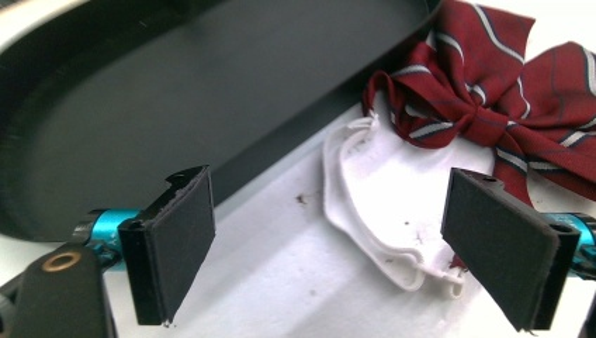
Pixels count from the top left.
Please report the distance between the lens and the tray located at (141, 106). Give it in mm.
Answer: 189
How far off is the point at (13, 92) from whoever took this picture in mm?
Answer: 182
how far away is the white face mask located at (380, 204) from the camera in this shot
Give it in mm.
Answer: 153
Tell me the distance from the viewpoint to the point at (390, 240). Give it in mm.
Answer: 145
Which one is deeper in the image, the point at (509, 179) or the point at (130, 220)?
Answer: point at (509, 179)
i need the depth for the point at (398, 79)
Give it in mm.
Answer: 162
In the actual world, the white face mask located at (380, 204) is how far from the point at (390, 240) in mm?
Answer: 18
